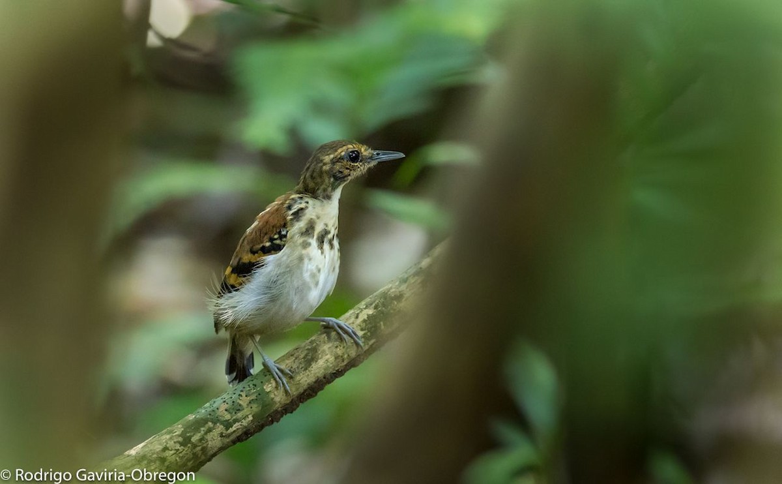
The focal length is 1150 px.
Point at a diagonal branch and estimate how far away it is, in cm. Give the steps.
Position in the image: (264, 393)
Opposite edges: (105, 468), (440, 252)
Size in the image = √((440 - 105)² + (468 - 252)²) = 399 px
Physical size ≈ 14.5 cm
Distance = focal length · physical size / size in the image = 1150 · 14.5 / 399 = 41.8 cm
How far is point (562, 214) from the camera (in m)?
0.504
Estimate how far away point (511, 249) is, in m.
0.558
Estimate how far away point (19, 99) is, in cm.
39.3
